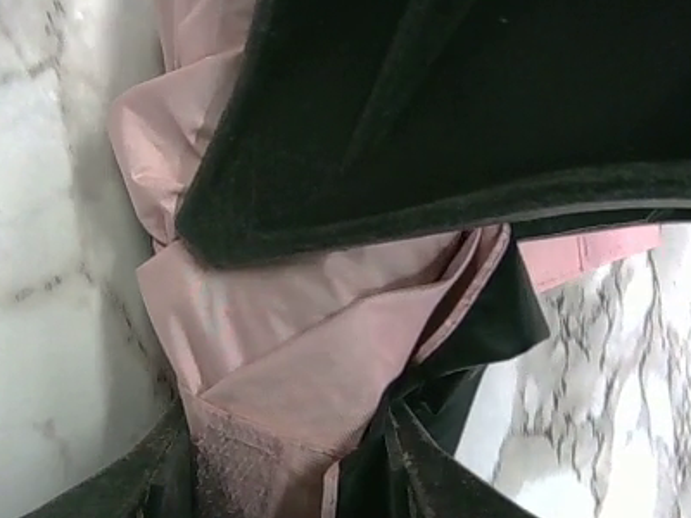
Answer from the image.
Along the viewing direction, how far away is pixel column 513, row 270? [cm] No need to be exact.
12
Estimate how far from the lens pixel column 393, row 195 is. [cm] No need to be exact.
9
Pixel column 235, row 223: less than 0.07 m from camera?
no
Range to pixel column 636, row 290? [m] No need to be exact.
0.22
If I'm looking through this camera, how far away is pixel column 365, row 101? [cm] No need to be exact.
9
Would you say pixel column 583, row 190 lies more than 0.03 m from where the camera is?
yes
